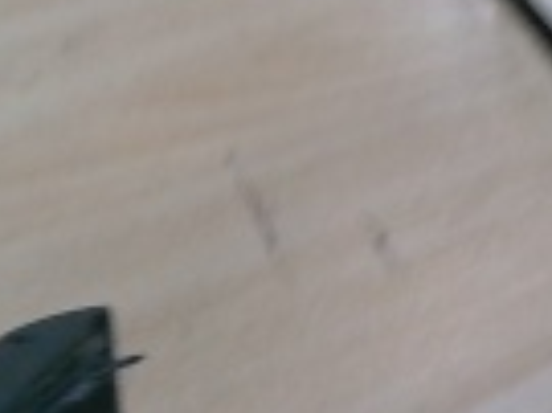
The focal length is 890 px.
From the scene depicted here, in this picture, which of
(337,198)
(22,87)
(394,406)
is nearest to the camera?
(394,406)

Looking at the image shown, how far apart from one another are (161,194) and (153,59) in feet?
0.138

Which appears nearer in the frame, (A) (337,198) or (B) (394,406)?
(B) (394,406)

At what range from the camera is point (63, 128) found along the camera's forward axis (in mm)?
218

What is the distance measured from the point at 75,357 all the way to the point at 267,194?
0.113 m

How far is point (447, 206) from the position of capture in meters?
0.190

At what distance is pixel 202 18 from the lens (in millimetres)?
234

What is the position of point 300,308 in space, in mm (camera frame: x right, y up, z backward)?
(5, -21, -180)

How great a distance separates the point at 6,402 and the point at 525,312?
0.392 feet

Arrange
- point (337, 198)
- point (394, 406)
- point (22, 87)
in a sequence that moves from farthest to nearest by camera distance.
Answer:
point (22, 87) → point (337, 198) → point (394, 406)

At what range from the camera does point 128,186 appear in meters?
0.205

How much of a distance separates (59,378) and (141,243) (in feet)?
0.364

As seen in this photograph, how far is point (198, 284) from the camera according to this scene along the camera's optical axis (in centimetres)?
18.7

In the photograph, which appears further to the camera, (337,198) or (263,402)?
(337,198)

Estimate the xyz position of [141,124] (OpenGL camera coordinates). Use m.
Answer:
(-0.031, 0.019, -0.215)

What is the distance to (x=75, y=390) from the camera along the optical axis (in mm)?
86

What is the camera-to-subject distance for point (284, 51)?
0.732 ft

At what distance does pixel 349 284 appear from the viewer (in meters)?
0.182

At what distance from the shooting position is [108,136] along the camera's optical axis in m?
0.214

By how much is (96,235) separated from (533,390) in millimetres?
99

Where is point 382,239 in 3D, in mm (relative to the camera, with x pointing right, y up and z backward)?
(23, -7, -187)

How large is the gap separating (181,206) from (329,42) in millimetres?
58

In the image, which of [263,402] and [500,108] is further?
[500,108]
